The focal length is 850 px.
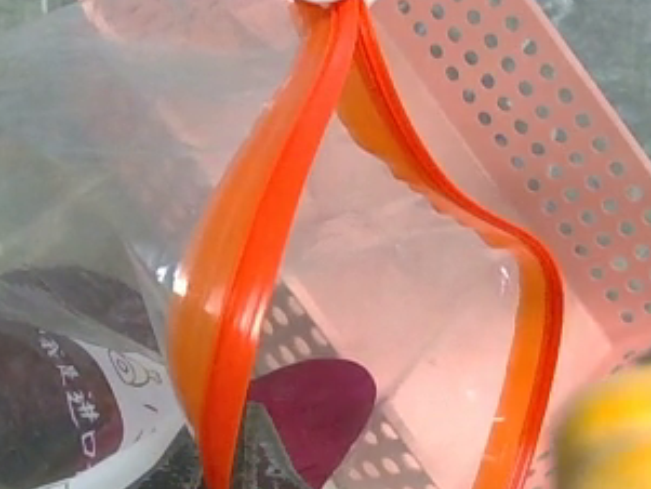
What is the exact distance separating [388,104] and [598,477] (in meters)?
0.08

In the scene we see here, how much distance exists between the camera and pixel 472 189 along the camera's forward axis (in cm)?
48.2

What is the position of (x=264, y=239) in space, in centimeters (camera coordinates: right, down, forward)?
(-0.8, -0.1, 11.6)

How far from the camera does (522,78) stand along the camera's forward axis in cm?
44.9

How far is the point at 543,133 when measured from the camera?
45.5cm

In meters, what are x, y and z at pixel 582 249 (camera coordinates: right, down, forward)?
(0.140, 0.004, 0.473)

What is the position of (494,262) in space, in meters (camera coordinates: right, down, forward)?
(0.091, 0.011, 0.466)

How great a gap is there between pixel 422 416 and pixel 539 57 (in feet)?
0.62

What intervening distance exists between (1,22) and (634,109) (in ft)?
1.31

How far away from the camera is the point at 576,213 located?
0.47 meters

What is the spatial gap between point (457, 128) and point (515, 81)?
48 mm

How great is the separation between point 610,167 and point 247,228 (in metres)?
0.36

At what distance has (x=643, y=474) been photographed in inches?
5.05

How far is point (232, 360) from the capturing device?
0.367ft

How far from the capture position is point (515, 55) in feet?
1.46

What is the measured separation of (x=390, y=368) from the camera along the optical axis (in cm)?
41.7

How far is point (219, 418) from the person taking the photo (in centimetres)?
11.2
